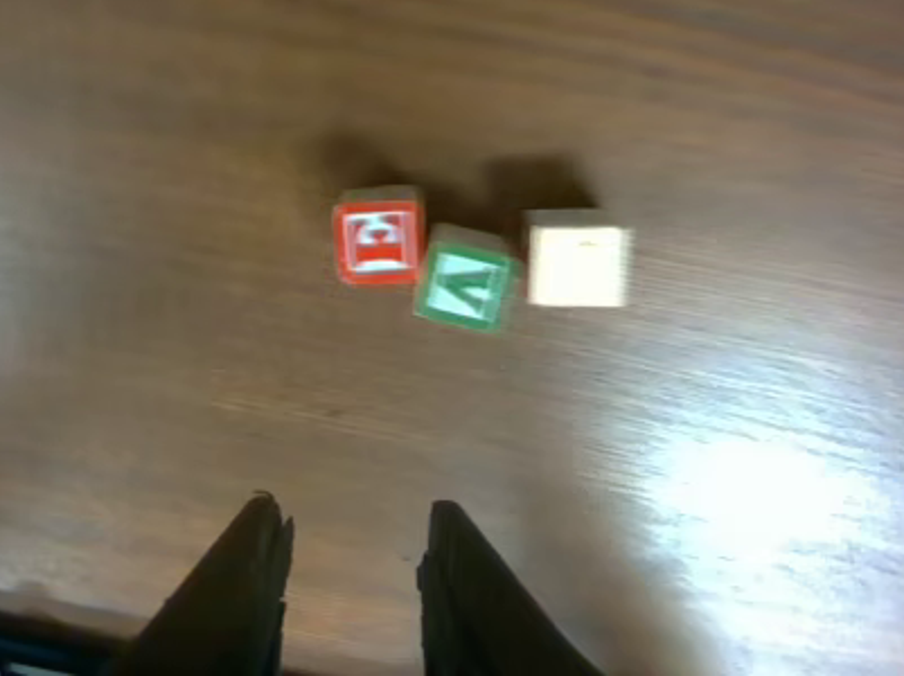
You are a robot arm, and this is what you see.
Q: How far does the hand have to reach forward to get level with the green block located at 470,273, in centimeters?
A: The green block located at 470,273 is 16.6 cm ahead.
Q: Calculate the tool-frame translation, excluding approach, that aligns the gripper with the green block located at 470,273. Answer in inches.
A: In gripper coordinates, pointing the fingers straight at the green block located at 470,273 calls for a shift of 1.6 in to the right and 1.5 in down.
